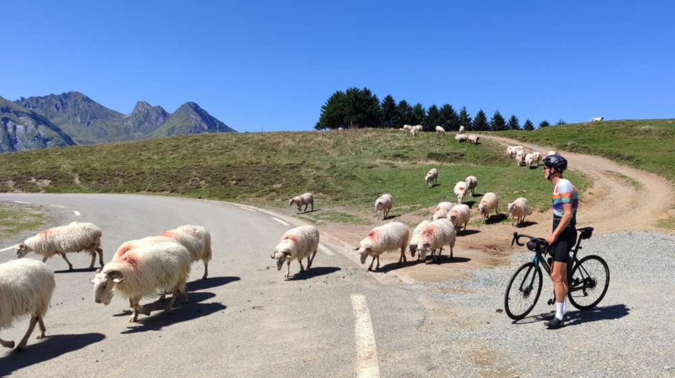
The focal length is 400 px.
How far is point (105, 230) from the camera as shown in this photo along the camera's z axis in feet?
61.7

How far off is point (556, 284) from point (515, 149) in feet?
130

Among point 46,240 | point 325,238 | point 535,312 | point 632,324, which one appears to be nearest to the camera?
point 632,324

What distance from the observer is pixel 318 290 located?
374 inches

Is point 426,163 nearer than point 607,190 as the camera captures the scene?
No

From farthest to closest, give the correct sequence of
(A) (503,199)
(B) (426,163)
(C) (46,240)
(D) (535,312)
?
(B) (426,163) > (A) (503,199) > (C) (46,240) > (D) (535,312)

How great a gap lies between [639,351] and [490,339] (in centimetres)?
179

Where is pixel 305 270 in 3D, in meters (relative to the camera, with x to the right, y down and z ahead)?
(-0.94, 2.40, 11.84)

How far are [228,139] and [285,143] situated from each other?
1164 centimetres

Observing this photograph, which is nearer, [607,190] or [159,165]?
[607,190]

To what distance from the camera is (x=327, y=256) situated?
543 inches

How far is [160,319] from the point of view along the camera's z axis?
26.4 feet

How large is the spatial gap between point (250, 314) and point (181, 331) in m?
1.29

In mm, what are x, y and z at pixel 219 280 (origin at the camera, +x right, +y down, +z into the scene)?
(-3199, 2479, 10867)

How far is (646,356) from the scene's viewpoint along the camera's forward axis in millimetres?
4961

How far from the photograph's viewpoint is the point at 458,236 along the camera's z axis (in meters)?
17.9

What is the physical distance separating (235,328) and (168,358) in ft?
4.39

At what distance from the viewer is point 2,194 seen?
42375 mm

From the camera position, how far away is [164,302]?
30.6 ft

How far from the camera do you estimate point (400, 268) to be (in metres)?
12.0

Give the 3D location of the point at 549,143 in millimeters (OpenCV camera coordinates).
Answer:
(25620, -5458, 48562)

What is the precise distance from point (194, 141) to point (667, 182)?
62138 mm

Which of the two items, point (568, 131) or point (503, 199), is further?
point (568, 131)
